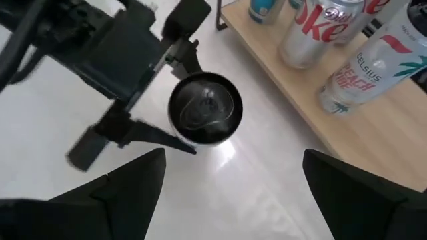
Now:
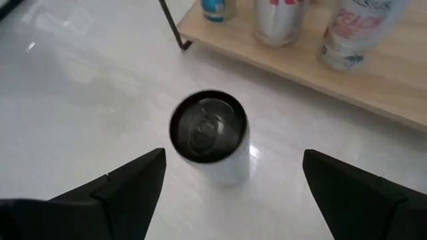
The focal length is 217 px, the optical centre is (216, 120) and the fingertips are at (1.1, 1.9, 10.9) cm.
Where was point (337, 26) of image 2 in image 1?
[339, 75]
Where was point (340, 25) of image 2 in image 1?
[342, 76]
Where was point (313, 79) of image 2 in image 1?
[303, 106]
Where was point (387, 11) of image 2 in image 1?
[375, 82]
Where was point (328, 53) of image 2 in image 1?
[324, 93]
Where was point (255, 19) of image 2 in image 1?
[285, 36]
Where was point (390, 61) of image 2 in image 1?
[366, 124]
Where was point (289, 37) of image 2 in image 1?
[303, 65]
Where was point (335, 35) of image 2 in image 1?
[335, 81]
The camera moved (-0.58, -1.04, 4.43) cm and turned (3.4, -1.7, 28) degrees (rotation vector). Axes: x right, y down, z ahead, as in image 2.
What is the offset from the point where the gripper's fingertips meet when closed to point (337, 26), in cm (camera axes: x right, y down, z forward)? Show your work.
In image 1: (339, 75)
Lens distortion: small
Without the rotation = (339, 75) rotated by (-3.4, 1.7, -28) degrees = (312, 34)
Parallax in x = 312 − 337 = -25 px
Pixels from centre = 312 − 216 = 96 px
Depth = (focal length × move right − pixels from centre × move ahead) ÷ parallax = (217 × (-0.58) − 96 × 4.43) ÷ (-25) = (-125.86 − 425.28) ÷ (-25) = -551.14 ÷ (-25) = 22.0 cm
Right of the camera ≈ 12.4 cm
Down from the camera ≈ -9.7 cm
Offset = (right, down, depth) − fingertips = (12.4, -9.7, 22.0) − (1.1, 1.9, 10.9) = (11.3, -11.6, 11.1) cm
Would closing now pinch that exact spot? no
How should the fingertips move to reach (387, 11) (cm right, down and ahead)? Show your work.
In image 1: (375, 82)
Lens distortion: small
Without the rotation = (375, 82) rotated by (-3.4, 1.7, -28) degrees = (348, 22)
Parallax in x = 348 − 387 = -39 px
Pixels from centre = 348 − 216 = 132 px
Depth = (focal length × move right − pixels from centre × move ahead) ÷ parallax = (217 × (-0.58) − 132 × 4.43) ÷ (-39) = (-125.86 − 584.76) ÷ (-39) = -710.62 ÷ (-39) = 18.2 cm
Right of the camera ≈ 14.5 cm
Down from the camera ≈ -9.3 cm
Offset = (right, down, depth) − fingertips = (14.5, -9.3, 18.2) − (1.1, 1.9, 10.9) = (13.4, -11.2, 7.3) cm
Would closing now pinch that exact spot? no
